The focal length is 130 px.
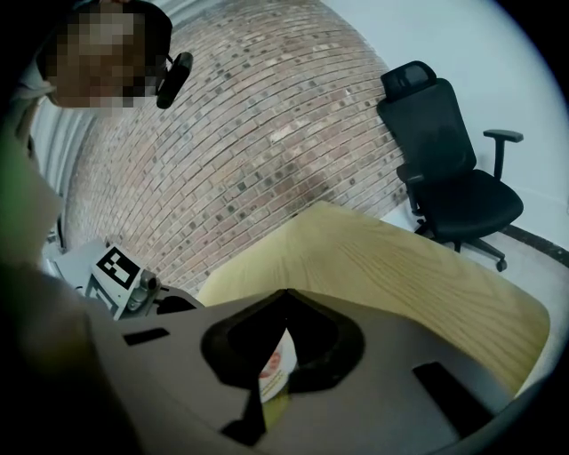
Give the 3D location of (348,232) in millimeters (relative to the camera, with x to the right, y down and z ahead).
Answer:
(122, 17, 247)

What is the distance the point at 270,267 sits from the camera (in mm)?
312

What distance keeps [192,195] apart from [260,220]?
1.377 feet

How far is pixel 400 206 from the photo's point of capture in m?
0.76

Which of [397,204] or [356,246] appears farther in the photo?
[397,204]

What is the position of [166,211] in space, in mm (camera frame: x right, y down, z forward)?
(-733, -78, 664)

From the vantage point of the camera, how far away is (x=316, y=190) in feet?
2.32

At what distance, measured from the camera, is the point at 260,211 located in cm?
71.9

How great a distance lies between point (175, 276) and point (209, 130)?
102.1 cm

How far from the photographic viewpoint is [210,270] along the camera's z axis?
0.81m

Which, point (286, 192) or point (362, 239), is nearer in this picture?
point (362, 239)

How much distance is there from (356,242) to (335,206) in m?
0.20

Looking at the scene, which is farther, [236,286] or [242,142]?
[242,142]

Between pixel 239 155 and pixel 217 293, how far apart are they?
0.63m

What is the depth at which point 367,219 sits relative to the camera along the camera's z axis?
0.783 feet

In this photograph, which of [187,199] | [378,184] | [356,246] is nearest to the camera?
[356,246]

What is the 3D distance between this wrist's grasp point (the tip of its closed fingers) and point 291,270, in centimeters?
15.4

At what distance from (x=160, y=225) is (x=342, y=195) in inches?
45.56

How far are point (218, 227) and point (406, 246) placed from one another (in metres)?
0.80

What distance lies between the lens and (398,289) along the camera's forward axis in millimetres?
107

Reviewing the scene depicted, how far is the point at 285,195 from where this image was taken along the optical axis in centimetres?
70.3

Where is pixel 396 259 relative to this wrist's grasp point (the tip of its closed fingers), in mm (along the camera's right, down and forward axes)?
(145, -9, 30)

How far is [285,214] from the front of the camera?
735 millimetres

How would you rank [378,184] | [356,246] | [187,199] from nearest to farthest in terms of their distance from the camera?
[356,246] → [187,199] → [378,184]

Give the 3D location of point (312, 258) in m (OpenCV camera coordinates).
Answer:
(0.051, 0.066, 0.249)

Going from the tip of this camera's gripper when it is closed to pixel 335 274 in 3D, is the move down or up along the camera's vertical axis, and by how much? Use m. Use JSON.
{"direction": "down", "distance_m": 0.021}

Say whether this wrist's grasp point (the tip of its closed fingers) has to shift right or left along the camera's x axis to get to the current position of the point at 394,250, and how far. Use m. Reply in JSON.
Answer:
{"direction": "right", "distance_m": 0.152}
